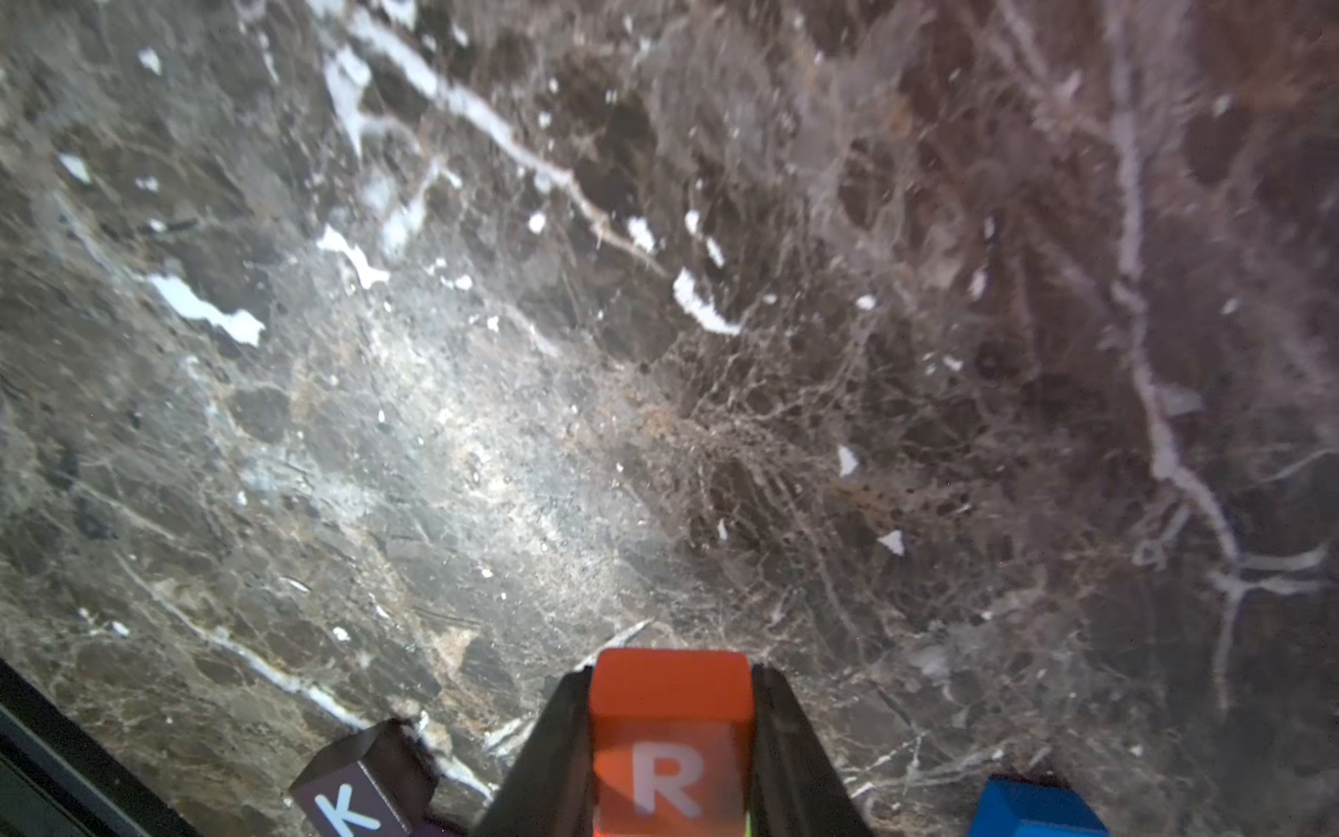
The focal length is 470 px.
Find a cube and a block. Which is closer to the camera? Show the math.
Cube: at (1020, 809), depth ≈ 14.5 cm
Block: at (671, 702), depth ≈ 7.8 cm
Depths: 7.8 < 14.5
Closer: block
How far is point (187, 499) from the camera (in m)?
0.139
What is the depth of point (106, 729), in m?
0.158
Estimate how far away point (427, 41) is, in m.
0.114
